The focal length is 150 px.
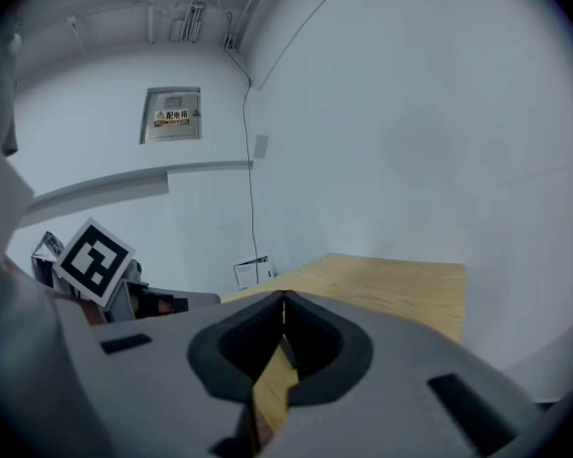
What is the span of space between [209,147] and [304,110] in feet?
2.328

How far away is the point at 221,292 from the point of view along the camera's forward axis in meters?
1.049

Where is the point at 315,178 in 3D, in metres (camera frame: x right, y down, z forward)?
(0.152, -0.266, 0.764)

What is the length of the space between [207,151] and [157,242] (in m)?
0.752

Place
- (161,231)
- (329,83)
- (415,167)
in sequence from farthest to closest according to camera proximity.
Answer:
(161,231) > (329,83) > (415,167)

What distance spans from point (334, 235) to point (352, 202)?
0.200 m

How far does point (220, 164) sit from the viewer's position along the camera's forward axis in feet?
3.356

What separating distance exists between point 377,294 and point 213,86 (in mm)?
1740

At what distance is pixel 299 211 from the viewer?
3.075ft

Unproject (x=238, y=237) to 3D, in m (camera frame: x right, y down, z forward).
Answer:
(-0.362, 0.067, 1.120)

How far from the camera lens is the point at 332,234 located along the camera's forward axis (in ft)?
2.481

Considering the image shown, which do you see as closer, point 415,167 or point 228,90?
point 415,167

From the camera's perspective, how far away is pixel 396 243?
0.496 m

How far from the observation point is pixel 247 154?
1.083 metres

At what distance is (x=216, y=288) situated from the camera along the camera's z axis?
103.1 cm

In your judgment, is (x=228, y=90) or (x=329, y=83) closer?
(x=329, y=83)

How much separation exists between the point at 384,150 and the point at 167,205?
1304 millimetres

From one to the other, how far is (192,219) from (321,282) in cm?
92.3

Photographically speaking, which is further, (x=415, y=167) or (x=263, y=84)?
(x=263, y=84)

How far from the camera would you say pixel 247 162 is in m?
1.116

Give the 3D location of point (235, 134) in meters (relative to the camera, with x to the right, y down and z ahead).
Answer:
(-0.402, -0.748, 1.033)

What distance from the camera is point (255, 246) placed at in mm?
1187

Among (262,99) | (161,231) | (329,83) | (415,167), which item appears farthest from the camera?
(262,99)
